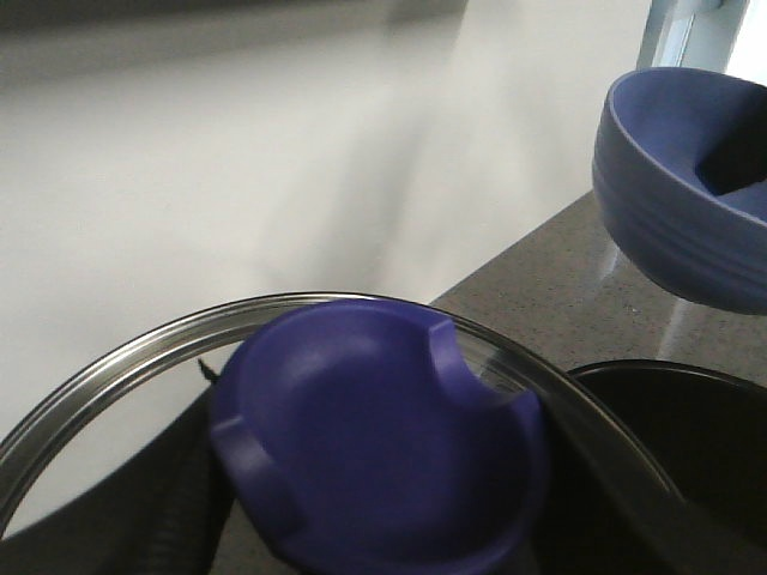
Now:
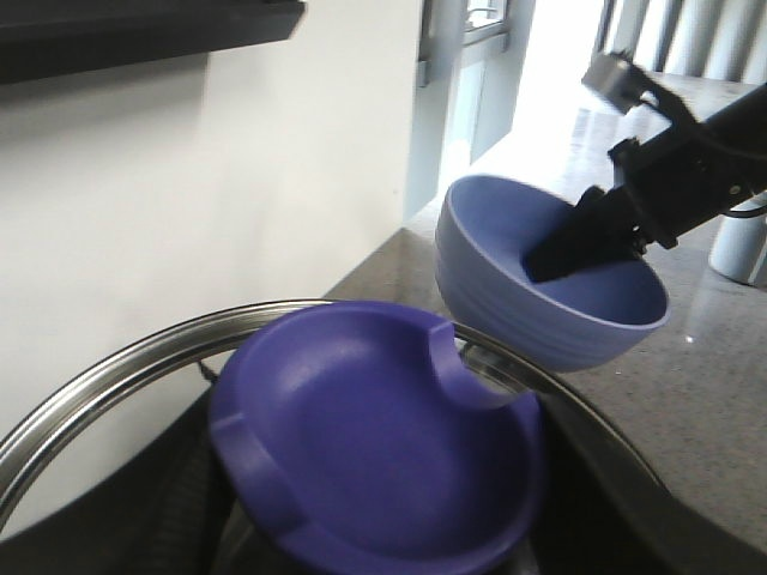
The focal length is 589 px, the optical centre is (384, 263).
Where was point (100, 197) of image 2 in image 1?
[379, 99]
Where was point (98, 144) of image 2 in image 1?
[386, 49]
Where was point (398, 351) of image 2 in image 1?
moved
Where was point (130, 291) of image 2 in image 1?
[384, 193]
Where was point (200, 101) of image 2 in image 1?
[466, 18]
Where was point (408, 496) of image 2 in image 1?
moved
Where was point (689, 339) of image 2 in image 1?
out of view
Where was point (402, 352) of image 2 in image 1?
moved
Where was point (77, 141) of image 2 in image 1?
[372, 44]
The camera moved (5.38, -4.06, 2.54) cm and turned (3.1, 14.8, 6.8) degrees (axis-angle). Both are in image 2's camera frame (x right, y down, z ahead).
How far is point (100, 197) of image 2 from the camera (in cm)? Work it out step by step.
Same point in image 1: (379, 99)
Lens distortion: small
Corrected for the turn = (379, 99) rotated by (-3.1, -14.8, -6.8) degrees = (206, 138)
Parallax in x = 206 - 100 = 106 px
Pixels from centre = 206 - 384 = -178 px
Depth = (focal length * move right - pixels from centre * move ahead) / parallax = (589 * 5.38 - (-178) * 2.54) / 106 = (3168.82 - (-452.12)) / 106 = 3620.94 / 106 = 34.2 cm
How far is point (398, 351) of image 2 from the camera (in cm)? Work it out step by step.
Same point in image 1: it moved, so can't triangulate
Estimated depth ~ 12.4 cm
